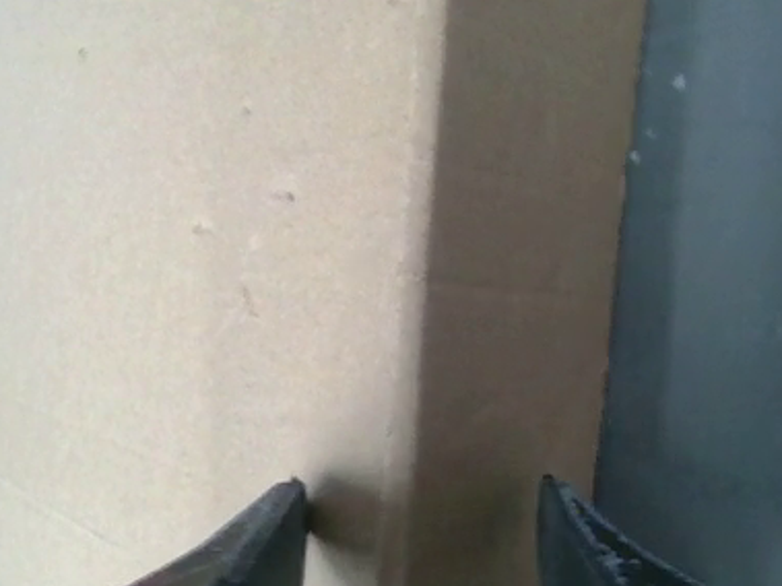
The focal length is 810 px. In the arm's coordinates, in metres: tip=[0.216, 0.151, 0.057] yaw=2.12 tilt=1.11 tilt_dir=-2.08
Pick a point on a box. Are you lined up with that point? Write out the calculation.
Box: pixel (285, 145)
Where the gripper would land, going straight down: (423, 498)
Error right in the picture ≈ -0.019 m
Error up in the picture ≈ 0.064 m
Picture right, in the arm's axes = (cos(yaw), sin(yaw)) = (cos(2.12), sin(2.12)) = (-0.522, 0.853)
Picture up, in the arm's axes = (-sin(yaw), cos(yaw)) = (-0.853, -0.522)
Move = error right × picture right + error up × picture up = -0.019 × (-0.522, 0.853) + 0.064 × (-0.853, -0.522) = (-0.045, -0.050) m
Goal = tip + move = (0.216, 0.151) + (-0.045, -0.050) = (0.171, 0.101) m
Distance to move = √((-0.045)² + (-0.050)²) = 0.067 m
Lined up (within 0.02 m)? 0.067 ≥ 0.02, so no
